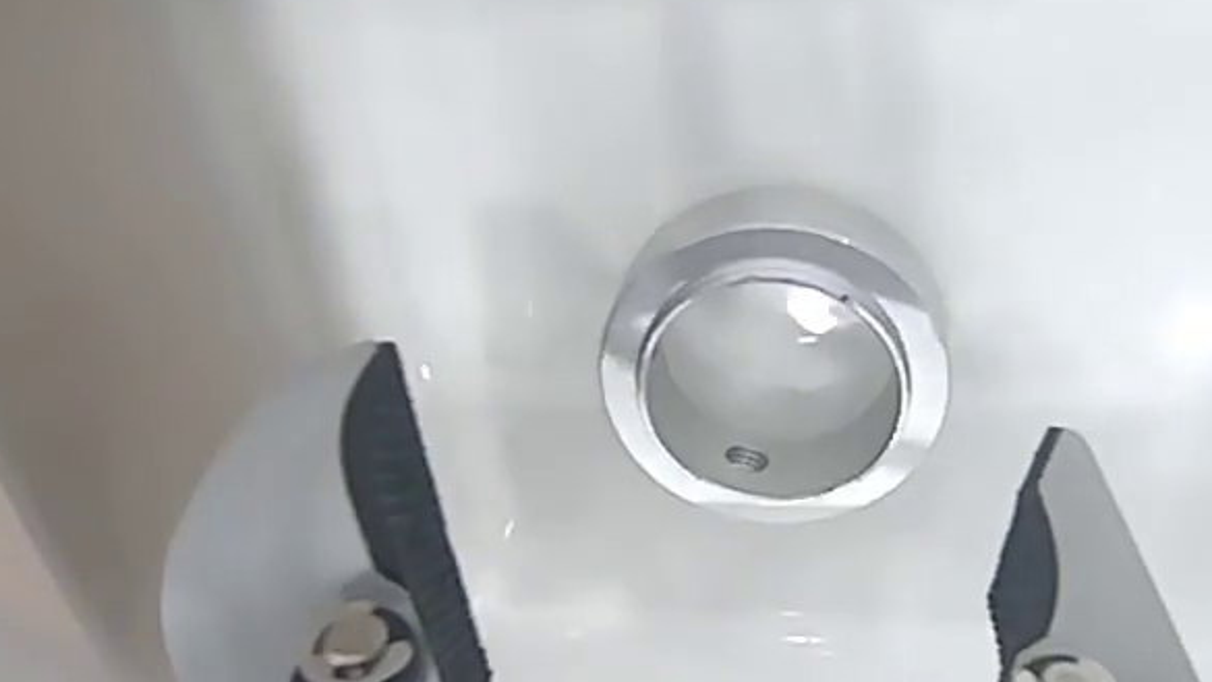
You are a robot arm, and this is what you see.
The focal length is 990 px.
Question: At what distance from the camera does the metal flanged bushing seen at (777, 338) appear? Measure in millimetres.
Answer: 140 millimetres.

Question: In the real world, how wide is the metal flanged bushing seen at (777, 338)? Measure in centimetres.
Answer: 4.6 centimetres.

